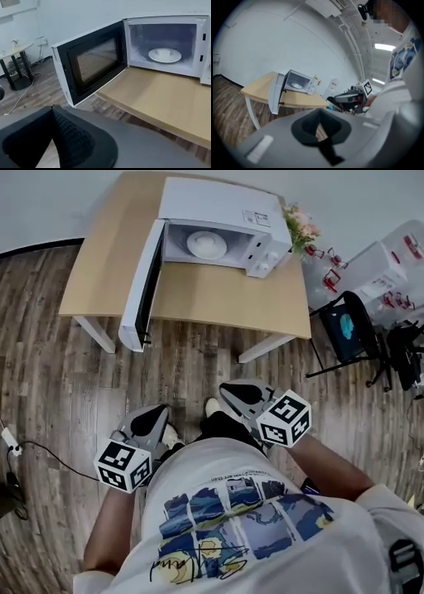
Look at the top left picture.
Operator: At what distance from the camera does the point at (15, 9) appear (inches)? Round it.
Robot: 61 in
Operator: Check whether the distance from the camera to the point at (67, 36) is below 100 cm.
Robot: nope
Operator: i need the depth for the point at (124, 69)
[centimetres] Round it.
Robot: 60 cm
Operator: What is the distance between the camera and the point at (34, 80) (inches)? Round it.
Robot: 75 in
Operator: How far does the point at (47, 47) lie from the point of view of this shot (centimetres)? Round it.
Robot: 259 cm
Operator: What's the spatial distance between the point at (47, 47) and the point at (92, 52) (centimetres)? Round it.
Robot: 273 cm
